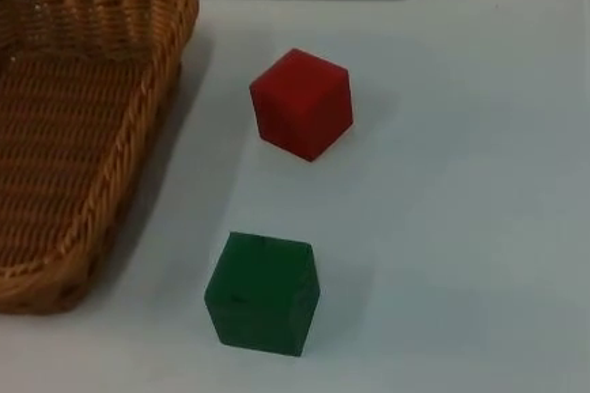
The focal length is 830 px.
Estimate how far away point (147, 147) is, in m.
0.564
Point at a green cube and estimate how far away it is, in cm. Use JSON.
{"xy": [263, 291], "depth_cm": 45.4}
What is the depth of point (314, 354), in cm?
48.5
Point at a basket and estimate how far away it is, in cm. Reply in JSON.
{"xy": [152, 128], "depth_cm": 56.2}
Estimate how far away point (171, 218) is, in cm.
55.8
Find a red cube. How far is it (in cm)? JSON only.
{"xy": [302, 101], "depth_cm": 55.1}
